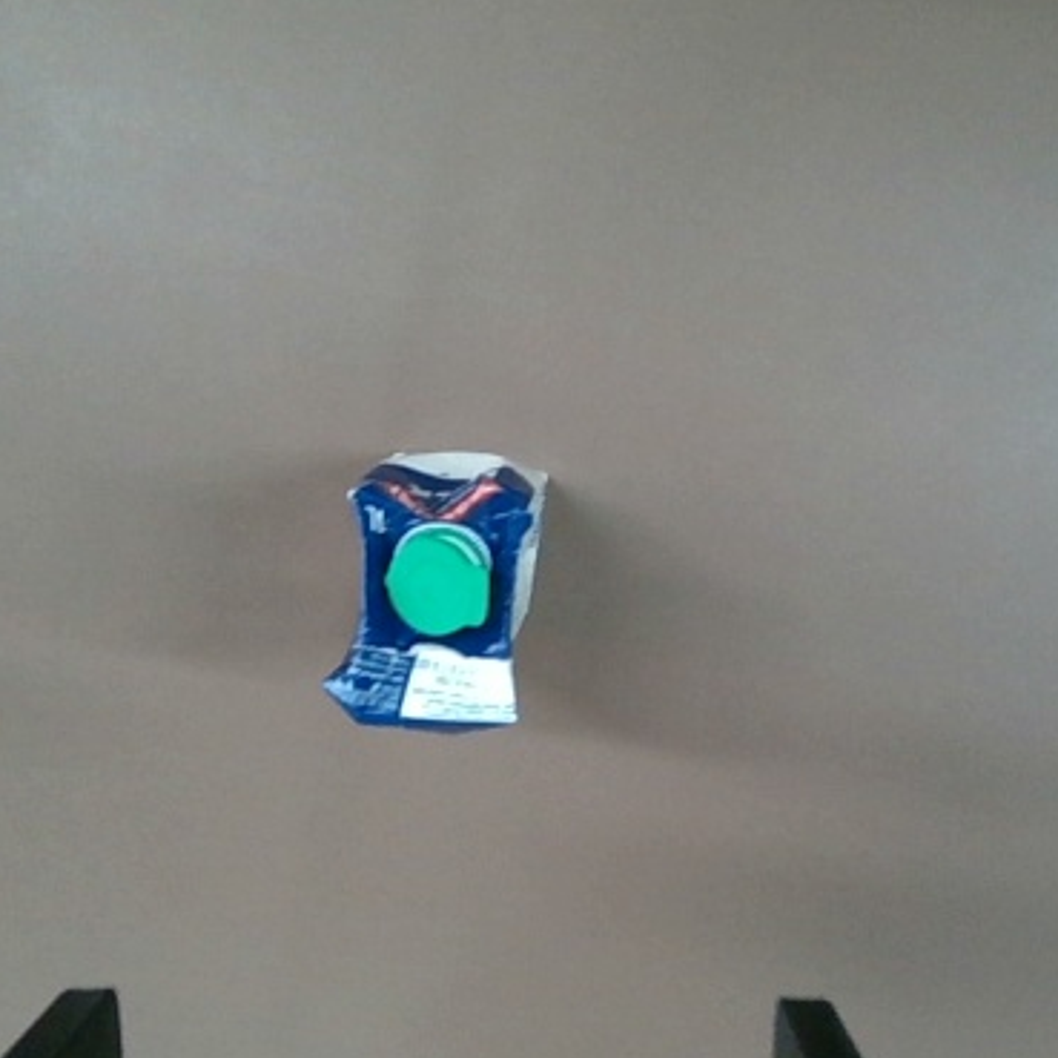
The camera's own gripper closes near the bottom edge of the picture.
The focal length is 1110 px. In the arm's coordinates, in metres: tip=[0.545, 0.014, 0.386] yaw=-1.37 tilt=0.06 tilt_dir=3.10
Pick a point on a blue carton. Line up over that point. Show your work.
Blue carton: at (451, 523)
Spot straight below the gripper: (500, 704)
Offset right in the image ~ -0.014 m
Offset up in the image ~ 0.058 m
Image right, in the arm's axes = (cos(yaw), sin(yaw)) = (cos(-1.37), sin(-1.37)) = (0.199, -0.980)
Image up, in the arm's axes = (-sin(yaw), cos(yaw)) = (0.980, 0.199)
Move = offset right * image right + offset up * image up = -0.014 * (0.199, -0.980) + 0.058 * (0.980, 0.199) = (0.054, 0.025) m
Target = tip + move = (0.545, 0.014) + (0.054, 0.025) = (0.599, 0.039) m
Distance to move = sqrt(0.054**2 + 0.025**2) = 0.060 m
Lined up before the move (within 0.02 m)? 0.060 >= 0.02, so no
